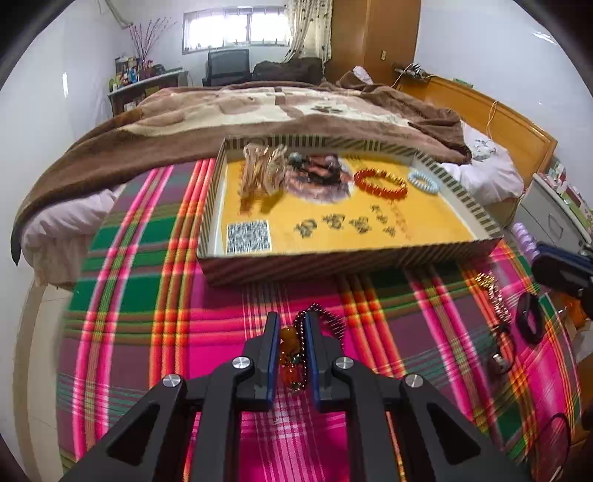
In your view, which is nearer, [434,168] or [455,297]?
[455,297]

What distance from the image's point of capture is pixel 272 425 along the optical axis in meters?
0.106

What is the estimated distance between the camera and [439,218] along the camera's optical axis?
0.814 feet

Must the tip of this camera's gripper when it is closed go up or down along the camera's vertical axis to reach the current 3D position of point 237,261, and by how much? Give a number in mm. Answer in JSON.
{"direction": "up", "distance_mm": 33}

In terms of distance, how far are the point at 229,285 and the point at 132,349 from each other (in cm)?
9.2

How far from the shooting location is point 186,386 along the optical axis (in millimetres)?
68

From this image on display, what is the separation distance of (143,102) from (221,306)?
1.480 m

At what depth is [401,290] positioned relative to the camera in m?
0.176

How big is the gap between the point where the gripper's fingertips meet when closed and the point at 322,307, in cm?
3.7

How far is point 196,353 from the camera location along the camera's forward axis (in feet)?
0.430

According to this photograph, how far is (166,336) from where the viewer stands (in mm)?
135

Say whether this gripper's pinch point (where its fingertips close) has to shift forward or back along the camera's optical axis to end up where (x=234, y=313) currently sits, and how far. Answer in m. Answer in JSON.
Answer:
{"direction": "forward", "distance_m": 0.023}

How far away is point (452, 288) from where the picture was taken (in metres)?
0.179

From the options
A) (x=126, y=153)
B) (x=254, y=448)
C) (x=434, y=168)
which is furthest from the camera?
(x=126, y=153)

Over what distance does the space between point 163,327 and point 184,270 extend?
5.3 cm

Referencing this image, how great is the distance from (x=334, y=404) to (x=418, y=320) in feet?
0.410

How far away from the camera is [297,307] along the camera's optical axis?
0.527ft

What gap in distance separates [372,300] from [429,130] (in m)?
1.056

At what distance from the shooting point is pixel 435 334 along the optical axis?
149mm

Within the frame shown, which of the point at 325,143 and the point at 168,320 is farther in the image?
the point at 325,143

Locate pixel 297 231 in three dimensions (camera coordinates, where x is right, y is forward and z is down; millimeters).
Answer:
(3, 208, -26)

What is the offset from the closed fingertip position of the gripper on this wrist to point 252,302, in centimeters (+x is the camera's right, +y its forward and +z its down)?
(-3.0, 2.9, -0.4)

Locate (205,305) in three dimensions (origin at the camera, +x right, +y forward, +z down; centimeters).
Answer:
(-6.5, 15.5, 3.3)

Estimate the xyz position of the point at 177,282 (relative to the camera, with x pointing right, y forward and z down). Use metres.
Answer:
(-0.094, 0.166, 0.018)

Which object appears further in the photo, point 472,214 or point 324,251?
point 472,214

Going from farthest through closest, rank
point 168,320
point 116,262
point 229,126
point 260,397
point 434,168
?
point 229,126, point 434,168, point 116,262, point 168,320, point 260,397

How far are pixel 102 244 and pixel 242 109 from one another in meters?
0.694
